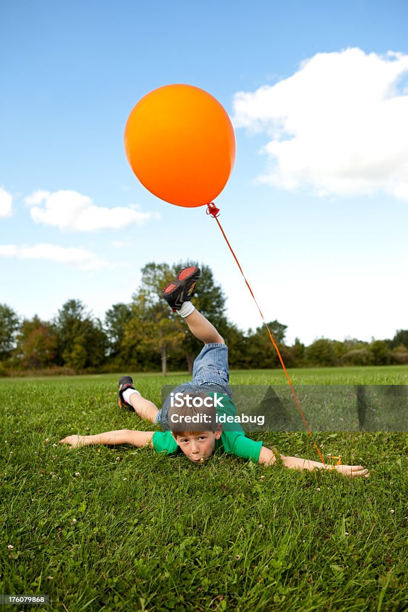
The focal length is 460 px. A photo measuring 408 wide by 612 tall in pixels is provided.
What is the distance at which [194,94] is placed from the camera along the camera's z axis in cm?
390

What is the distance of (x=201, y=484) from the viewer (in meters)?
3.15

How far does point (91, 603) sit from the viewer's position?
2025 mm

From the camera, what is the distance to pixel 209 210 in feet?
13.8

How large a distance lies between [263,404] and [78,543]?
10.5 ft

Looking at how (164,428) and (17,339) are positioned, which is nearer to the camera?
(164,428)

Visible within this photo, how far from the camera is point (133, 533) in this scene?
99.6 inches

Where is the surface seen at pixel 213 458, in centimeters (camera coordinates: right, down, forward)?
(7, 121, 362)

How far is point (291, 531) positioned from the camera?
255 centimetres

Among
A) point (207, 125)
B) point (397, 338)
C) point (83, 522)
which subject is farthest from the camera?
point (397, 338)

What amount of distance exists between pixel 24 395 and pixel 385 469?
4658mm

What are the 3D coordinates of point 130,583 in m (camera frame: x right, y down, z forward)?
(-0.34, 1.30, 2.13)

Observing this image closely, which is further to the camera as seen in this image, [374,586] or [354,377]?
[354,377]

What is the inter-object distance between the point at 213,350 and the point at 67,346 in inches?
1636

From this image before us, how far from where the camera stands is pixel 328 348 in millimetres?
41469

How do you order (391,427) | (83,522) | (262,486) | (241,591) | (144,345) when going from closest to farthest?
(241,591), (83,522), (262,486), (391,427), (144,345)

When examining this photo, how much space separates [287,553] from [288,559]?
0.02 m

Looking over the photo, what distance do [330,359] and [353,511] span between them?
3977 centimetres

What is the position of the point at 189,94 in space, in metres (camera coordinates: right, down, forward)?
(-0.12, -1.81, 3.89)

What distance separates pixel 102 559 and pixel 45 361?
43853 millimetres

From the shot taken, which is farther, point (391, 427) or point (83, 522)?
point (391, 427)

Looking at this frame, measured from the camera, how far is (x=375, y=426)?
4730 millimetres

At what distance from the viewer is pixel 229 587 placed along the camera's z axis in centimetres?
214
